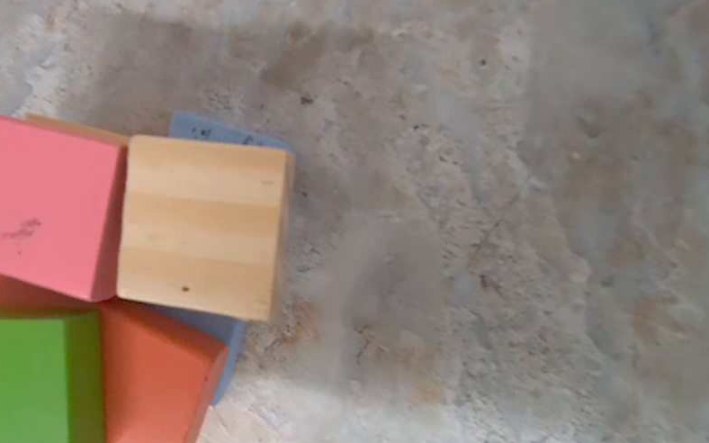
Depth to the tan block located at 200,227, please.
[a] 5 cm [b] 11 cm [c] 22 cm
[b] 11 cm
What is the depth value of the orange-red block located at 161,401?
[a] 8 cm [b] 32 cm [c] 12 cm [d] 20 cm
[c] 12 cm
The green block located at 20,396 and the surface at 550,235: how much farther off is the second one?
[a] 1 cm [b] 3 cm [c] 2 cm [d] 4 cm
[d] 4 cm
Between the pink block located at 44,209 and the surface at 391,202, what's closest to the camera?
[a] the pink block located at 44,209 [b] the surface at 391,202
[a] the pink block located at 44,209
